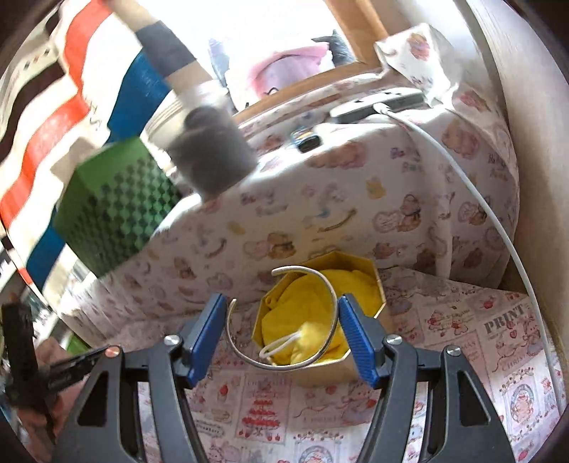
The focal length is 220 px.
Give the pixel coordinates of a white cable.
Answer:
(479, 199)

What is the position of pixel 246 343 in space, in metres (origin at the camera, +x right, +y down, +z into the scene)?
(-0.043, 0.120, 0.233)

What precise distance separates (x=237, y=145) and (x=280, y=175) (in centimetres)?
6.5

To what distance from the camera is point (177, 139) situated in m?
0.174

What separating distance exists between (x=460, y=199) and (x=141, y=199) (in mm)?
368

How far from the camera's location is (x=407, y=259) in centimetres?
21.2

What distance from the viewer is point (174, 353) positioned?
67 millimetres

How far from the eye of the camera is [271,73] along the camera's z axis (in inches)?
10.72

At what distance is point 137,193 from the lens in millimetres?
235

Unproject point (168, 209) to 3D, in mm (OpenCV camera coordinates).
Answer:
(-167, -45, 282)

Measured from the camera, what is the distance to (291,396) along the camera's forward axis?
15.7 cm

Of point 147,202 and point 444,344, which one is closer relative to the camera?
point 444,344

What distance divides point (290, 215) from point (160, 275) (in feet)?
0.703

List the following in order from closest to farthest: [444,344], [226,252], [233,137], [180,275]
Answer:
1. [444,344]
2. [233,137]
3. [226,252]
4. [180,275]

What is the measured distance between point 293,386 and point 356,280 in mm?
114

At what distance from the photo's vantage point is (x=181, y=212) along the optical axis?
221mm

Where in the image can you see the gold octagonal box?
(378, 285)

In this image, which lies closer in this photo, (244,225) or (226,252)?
(244,225)

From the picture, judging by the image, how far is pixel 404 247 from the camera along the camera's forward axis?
20.3 centimetres
